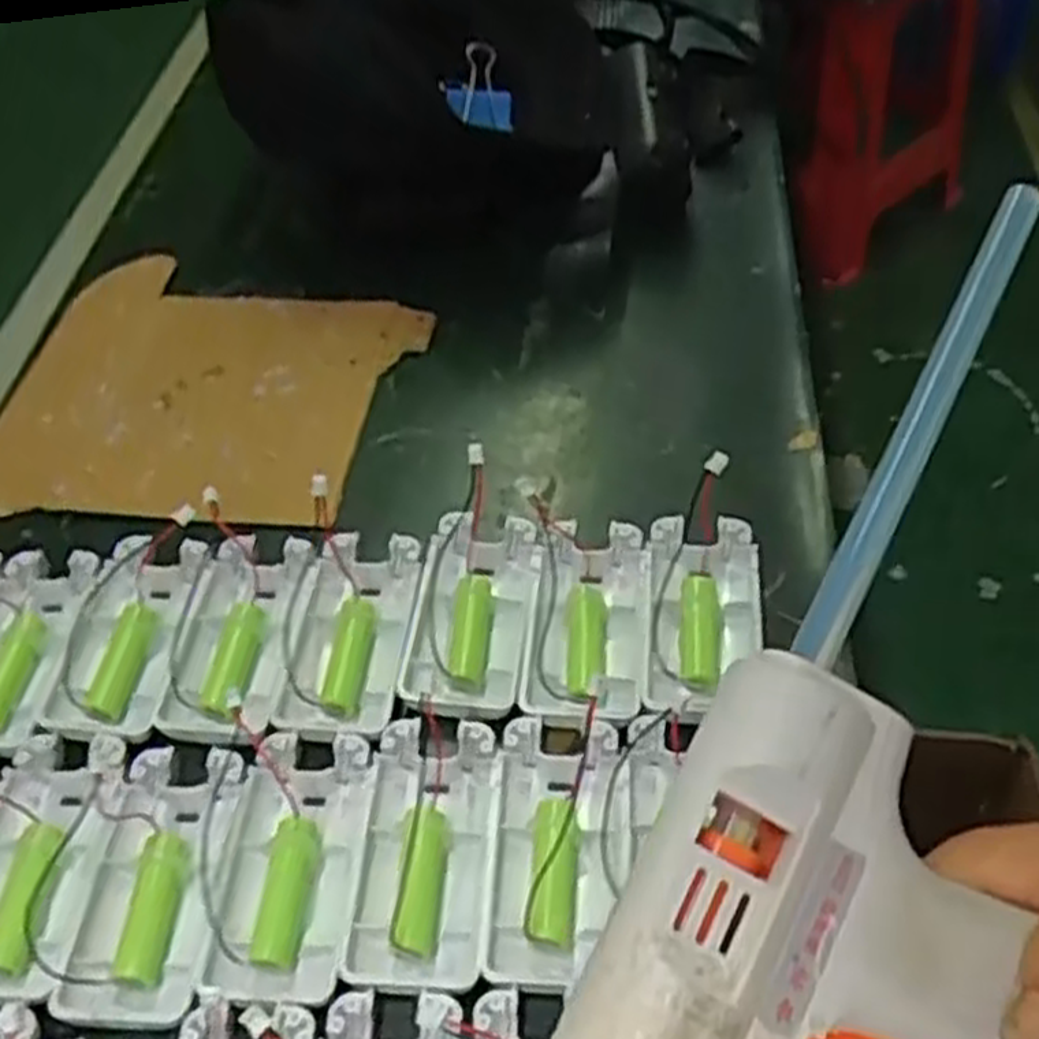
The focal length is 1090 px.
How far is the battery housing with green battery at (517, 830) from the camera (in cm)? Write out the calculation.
Edge pixels: (539, 720), (521, 988)
Physical size ~ 9.2 cm
Size in the image = sqrt((539 - 521)**2 + (988 - 720)**2) = 269 px
Depth = focal length * physical size / size in the image = 1090 * 9.2 / 269 = 37.3 cm
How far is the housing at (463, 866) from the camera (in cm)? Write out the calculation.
Edge pixels: (415, 719), (393, 992)
Physical size ~ 9.3 cm
Size in the image = sqrt((415 - 393)**2 + (992 - 719)**2) = 274 px
Depth = focal length * physical size / size in the image = 1090 * 9.3 / 274 = 37.0 cm
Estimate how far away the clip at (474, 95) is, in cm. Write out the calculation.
Edge pixels: (472, 41), (504, 133)
Physical size ~ 5.0 cm
Size in the image = sqrt((504 - 472)**2 + (133 - 41)**2) = 97 px
Depth = focal length * physical size / size in the image = 1090 * 5.0 / 97 = 56.2 cm
